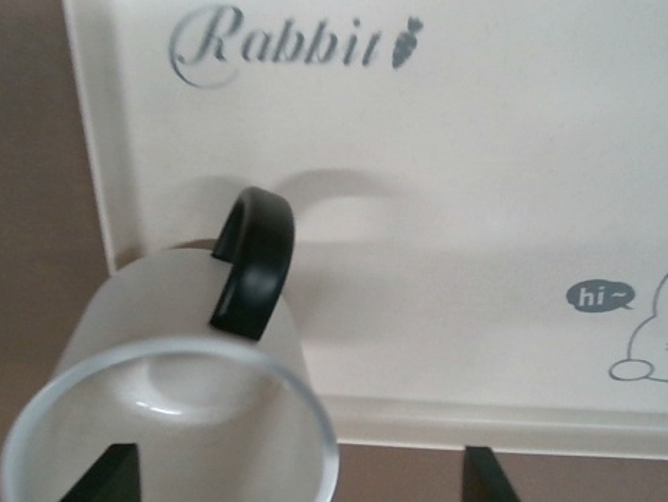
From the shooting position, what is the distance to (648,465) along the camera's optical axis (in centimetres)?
27.6

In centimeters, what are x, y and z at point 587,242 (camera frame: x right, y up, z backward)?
(10.1, 0.3, -22.3)

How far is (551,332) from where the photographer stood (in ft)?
0.80

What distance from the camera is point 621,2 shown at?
0.605ft

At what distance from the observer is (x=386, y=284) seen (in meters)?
0.24

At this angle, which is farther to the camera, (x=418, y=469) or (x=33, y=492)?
(x=418, y=469)

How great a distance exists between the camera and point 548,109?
7.92 inches

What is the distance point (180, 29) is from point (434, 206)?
11.2 centimetres

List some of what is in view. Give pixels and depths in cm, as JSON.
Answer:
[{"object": "cream tray", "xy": [519, 130], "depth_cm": 20.5}, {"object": "white cup", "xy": [181, 456], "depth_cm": 22.1}]

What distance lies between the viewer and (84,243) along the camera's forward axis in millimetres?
237

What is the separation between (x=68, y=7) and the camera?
0.18 metres

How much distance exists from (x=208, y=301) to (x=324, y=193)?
0.07m

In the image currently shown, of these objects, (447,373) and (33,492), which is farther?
(447,373)

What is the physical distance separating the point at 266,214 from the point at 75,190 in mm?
105

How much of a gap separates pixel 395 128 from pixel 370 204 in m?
0.03

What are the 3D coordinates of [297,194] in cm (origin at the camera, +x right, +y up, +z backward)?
(-1.4, 2.2, -22.0)

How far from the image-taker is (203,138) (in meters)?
0.21
